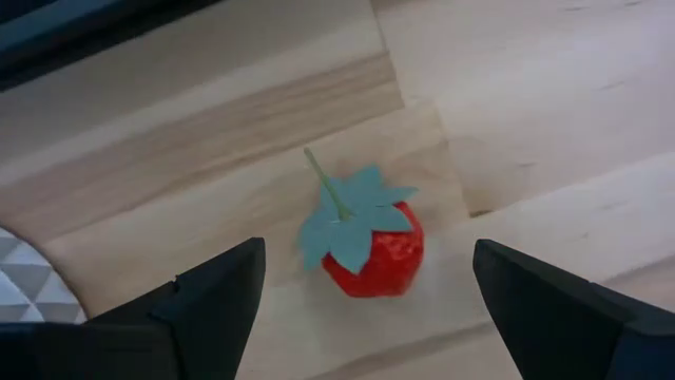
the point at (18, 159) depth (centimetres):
12
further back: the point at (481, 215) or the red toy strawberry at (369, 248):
point at (481, 215)
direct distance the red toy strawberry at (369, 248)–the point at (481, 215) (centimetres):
5
